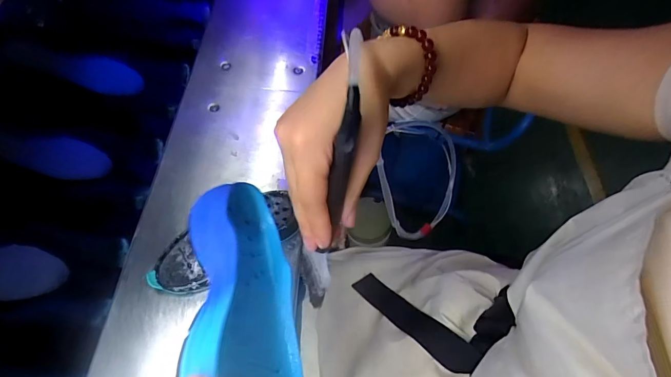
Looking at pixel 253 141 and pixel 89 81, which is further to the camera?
pixel 89 81

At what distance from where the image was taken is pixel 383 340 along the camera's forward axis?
0.39 metres

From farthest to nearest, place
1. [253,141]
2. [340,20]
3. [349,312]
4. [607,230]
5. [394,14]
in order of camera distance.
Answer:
[340,20] > [394,14] > [253,141] > [349,312] > [607,230]

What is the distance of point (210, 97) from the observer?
66.3 centimetres

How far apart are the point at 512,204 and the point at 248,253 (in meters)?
1.50

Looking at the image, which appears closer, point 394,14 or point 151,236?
point 151,236

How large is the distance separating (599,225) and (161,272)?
0.47 m

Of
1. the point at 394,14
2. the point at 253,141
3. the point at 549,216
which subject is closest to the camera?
the point at 253,141

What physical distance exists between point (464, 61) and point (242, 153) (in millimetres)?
402

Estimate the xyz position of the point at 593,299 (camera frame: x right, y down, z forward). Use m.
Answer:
(0.130, 0.056, 0.191)

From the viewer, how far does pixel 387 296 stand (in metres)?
0.45

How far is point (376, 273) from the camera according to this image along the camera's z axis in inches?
19.79

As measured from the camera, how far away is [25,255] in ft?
1.72

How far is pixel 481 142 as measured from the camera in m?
0.95

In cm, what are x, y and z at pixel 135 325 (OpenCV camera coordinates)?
(-25.3, 17.2, 47.7)

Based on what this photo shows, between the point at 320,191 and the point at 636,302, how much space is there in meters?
0.17

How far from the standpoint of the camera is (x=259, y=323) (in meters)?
0.27

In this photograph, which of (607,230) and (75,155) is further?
(75,155)

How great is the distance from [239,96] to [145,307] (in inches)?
14.98

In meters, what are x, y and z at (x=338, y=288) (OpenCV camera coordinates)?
(0.004, 0.131, 0.493)

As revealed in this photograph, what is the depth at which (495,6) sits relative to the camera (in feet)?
2.12

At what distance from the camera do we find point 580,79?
267mm

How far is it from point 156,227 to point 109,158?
19.9 cm
